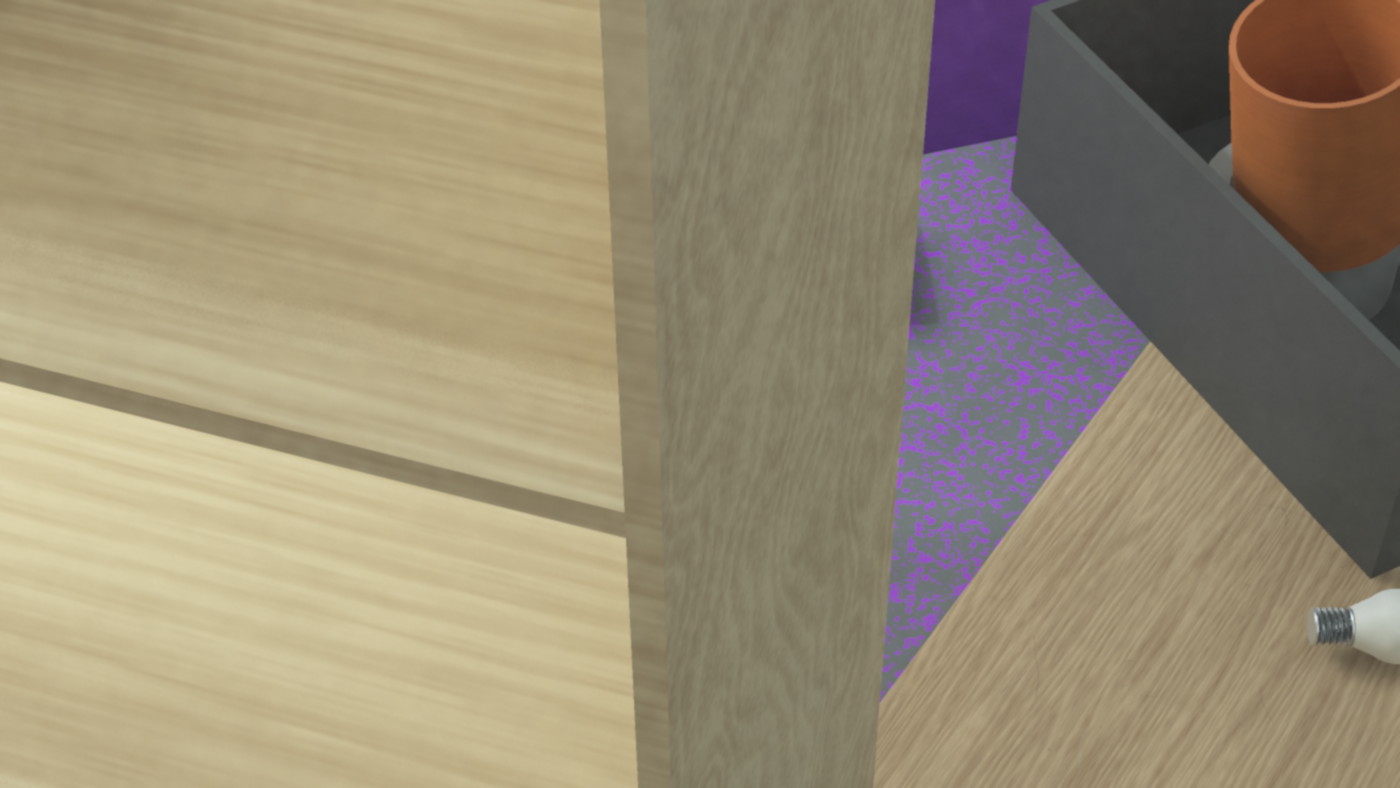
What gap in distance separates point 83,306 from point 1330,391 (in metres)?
0.664

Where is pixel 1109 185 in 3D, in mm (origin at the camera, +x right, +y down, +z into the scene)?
(201, -102, 1146)

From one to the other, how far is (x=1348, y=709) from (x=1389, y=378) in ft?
0.472

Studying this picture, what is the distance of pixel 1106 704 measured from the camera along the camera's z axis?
101.0 cm

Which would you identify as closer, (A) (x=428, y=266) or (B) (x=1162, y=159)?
(A) (x=428, y=266)

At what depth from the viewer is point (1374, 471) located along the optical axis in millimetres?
1024

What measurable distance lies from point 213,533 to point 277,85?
0.244 m

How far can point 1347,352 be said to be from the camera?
1.011 m

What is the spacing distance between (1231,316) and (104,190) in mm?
667

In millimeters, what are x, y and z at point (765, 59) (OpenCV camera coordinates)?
(13, -67, 465)

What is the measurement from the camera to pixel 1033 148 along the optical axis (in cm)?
120.2

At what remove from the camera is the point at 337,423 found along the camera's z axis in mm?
489

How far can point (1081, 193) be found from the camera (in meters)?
1.173

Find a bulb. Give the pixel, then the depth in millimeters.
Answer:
(1361, 626), 1008 millimeters

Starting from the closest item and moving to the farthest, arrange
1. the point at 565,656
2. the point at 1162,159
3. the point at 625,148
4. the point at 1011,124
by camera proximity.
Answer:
1. the point at 625,148
2. the point at 565,656
3. the point at 1162,159
4. the point at 1011,124

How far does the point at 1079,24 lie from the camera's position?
1.170 m

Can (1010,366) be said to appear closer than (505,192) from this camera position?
No

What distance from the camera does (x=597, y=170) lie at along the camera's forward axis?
54.4 cm
